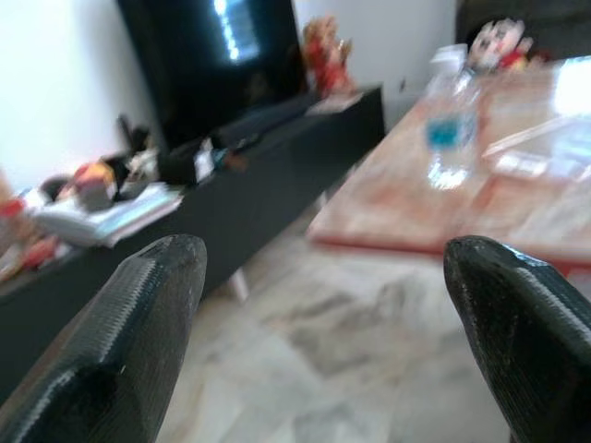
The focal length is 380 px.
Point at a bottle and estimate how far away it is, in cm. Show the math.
Position in the image: (452, 91)
Opposite edges: (452, 46), (452, 188)
Span in pixels = 188 − 46 = 142 px
True span ≈ 14.9 cm
Distance = focal length × true span ÷ span in pixels = 380 × 14.9 ÷ 142 = 39.9 cm
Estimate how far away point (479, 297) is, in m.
0.08
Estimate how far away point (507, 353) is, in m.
0.07
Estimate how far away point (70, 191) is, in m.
1.09
